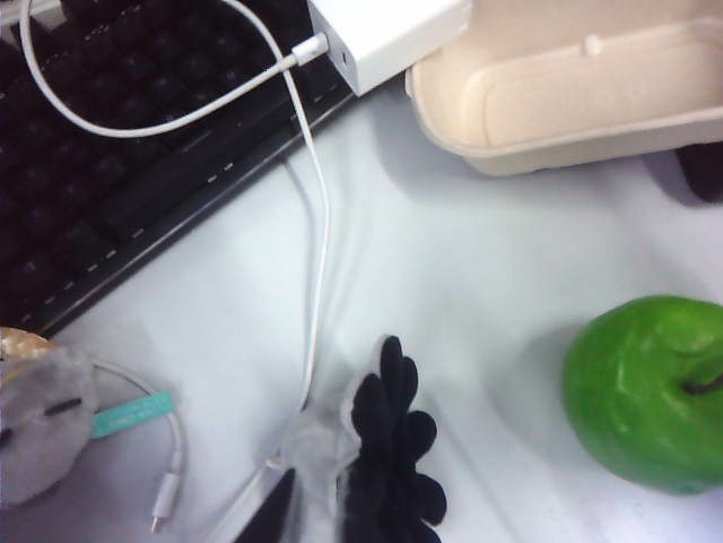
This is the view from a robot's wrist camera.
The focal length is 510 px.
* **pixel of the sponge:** Sponge not found
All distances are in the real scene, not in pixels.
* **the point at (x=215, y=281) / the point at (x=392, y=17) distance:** 6.1 in
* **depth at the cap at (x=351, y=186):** No cap in this image
